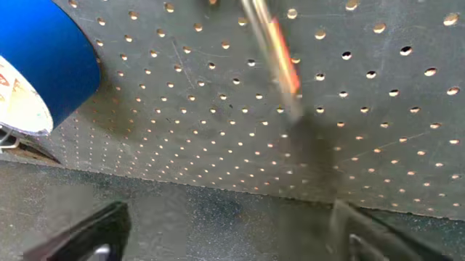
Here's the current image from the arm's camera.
**For alignment with the tape roll, how much vertical motion in the tool frame does the gripper need? No need to be exact. Say it as you would aloud.**
Up by thirty-nine millimetres

**Report fingertip-to-pegboard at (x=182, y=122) range. No need to be exact. Say it as you would aloud.**
One hundred thirty-three millimetres

**What's the horizontal offset of the tape roll from the tool tip in this view? No need to be exact. Say it as you would aloud.**
Left by one hundred twenty-three millimetres

**How far is it, along the gripper's heading, from the fingertips to the tape roll? No need to be exact. Say it as you would aloud.**
Eighty-three millimetres

